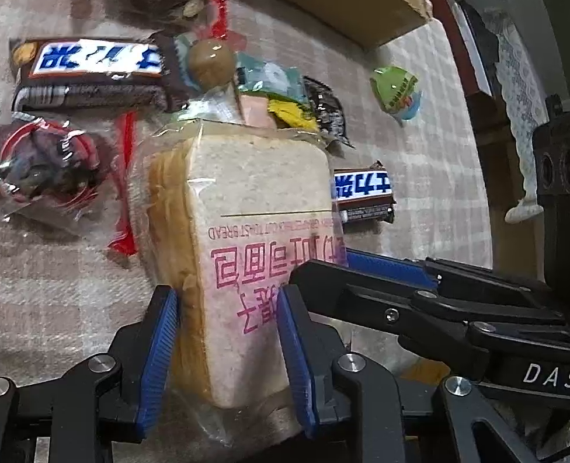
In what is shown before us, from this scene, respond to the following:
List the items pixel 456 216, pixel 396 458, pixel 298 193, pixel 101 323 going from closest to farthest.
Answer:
pixel 396 458 < pixel 101 323 < pixel 298 193 < pixel 456 216

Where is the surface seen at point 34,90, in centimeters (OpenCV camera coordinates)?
(-9.3, -5.2, 10.3)

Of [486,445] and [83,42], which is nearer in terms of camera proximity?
[486,445]

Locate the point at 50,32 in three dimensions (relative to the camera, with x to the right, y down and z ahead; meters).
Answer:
(-0.104, -0.090, 0.119)

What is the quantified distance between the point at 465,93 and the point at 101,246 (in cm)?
87.8

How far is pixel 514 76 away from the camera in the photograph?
0.995 meters

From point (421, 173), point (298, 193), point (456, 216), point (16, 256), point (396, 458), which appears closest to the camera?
point (396, 458)

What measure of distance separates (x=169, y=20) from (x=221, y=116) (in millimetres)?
59

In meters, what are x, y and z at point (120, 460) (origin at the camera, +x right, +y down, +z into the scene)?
(-0.068, 0.106, 0.126)

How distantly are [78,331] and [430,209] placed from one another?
298mm

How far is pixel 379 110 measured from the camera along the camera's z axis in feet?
0.929

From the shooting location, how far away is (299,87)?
0.212 m

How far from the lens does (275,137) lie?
0.494ft

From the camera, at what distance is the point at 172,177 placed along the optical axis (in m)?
0.122

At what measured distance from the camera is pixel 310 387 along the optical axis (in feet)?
0.257

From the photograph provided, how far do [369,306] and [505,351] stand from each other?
0.162 ft

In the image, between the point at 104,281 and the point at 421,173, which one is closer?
the point at 104,281

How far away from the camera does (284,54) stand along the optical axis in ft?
0.706

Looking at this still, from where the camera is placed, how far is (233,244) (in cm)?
12.7

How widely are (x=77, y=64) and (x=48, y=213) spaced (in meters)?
0.061

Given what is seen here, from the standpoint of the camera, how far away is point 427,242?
0.308 meters

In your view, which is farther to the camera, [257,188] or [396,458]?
[257,188]

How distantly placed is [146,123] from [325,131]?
11.1 centimetres
